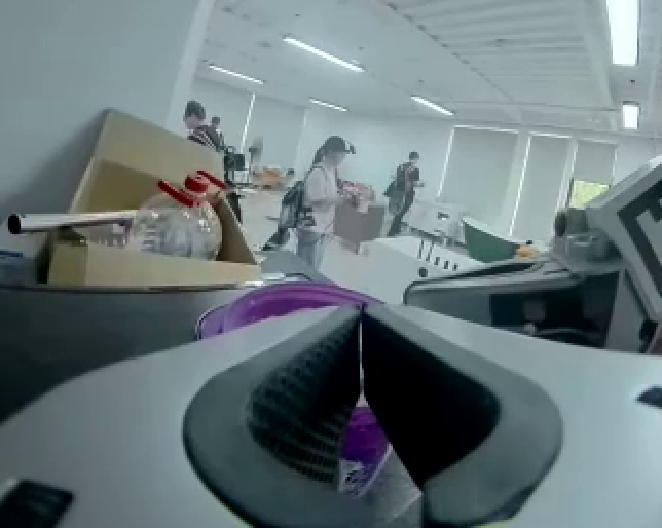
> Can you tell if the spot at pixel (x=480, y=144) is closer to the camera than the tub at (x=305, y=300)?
No
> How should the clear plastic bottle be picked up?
Gently, without squeezing it hard.
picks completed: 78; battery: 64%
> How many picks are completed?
78 picks are completed.
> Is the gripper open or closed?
The gripper looks closed, with its finger tips together.
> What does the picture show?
A gripper's view of a bright room with a cardboard box holding a clear plastic bottle, a purple container, and several people in the background.
